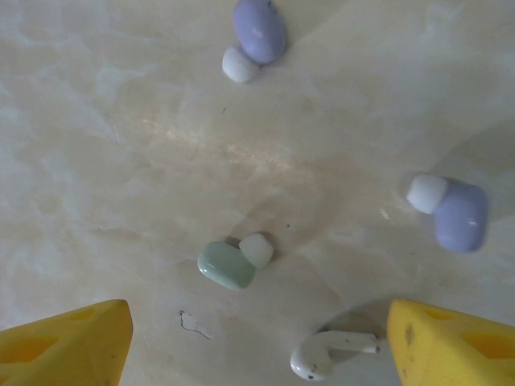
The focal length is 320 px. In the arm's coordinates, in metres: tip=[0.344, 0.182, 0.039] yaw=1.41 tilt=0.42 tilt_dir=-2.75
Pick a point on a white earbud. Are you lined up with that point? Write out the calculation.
White earbud: at (322, 358)
Where the gripper would land: (276, 281)
Error right in the picture: about 0.018 m
Error up in the picture: about -0.028 m
Picture right, in the arm's axes = (cos(yaw), sin(yaw)) = (cos(1.41), sin(1.41)) = (0.160, 0.987)
Picture up, in the arm's axes = (-sin(yaw), cos(yaw)) = (-0.987, 0.160)
Move = error right * picture right + error up * picture up = 0.018 * (0.160, 0.987) + (-0.028) * (-0.987, 0.160) = (0.031, 0.013) m
Target = tip + move = (0.344, 0.182) + (0.031, 0.013) = (0.375, 0.195) m
Distance to move = sqrt(0.031^2 + 0.013^2) = 0.034 m
Lined up (within 0.02 m)? 0.034 >= 0.02, so no
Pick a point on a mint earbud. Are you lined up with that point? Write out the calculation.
Mint earbud: at (228, 265)
Where the gripper would land: (276, 281)
Error right in the picture: about -0.015 m
Error up in the picture: about 0.010 m
Picture right, in the arm's axes = (cos(yaw), sin(yaw)) = (cos(1.41), sin(1.41)) = (0.160, 0.987)
Picture up, in the arm's axes = (-sin(yaw), cos(yaw)) = (-0.987, 0.160)
Move = error right * picture right + error up * picture up = -0.015 * (0.160, 0.987) + 0.010 * (-0.987, 0.160) = (-0.012, -0.013) m
Target = tip + move = (0.344, 0.182) + (-0.012, -0.013) = (0.332, 0.169) m
Distance to move = sqrt((-0.012)^2 + (-0.013)^2) = 0.018 m
Lined up (within 0.02 m)? 0.018 < 0.02, so yes
